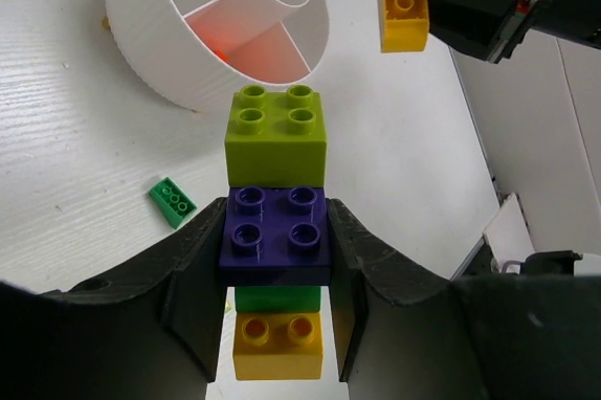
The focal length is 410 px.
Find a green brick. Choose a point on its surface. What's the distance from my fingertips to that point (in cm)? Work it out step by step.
Where the fingertips would meet: pixel (276, 206), depth ≈ 14.9 cm
Green brick: pixel (281, 298), depth ≈ 13.8 cm
Ahead = object depth - fingertip depth = 13.8 - 14.9 = -1.1 cm
Right of the fingertips ≈ 0.2 cm
Down from the fingertips ≈ 3.0 cm
Straight-line distance = sqrt(ahead^2 + right^2 + down^2) = sqrt((-1.1)^2 + 0.2^2 + 3.0^2) = 3.2 cm
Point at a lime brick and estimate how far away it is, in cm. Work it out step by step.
Pixel: (274, 129)
Edge pixels: (225, 136), (326, 136)
Apparent size = 326 - 225 = 101 px
Real size ≈ 3.2 cm
Distance from the camera = focal length * real size / apparent size = 410 * 3.2 / 101 = 13.0 cm
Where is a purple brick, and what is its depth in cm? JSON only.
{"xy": [274, 213], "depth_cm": 12.8}
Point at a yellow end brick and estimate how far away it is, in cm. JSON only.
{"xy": [277, 346], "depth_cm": 13.9}
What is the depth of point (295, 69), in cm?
29.5
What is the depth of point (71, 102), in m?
0.266
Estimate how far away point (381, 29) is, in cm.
30.3
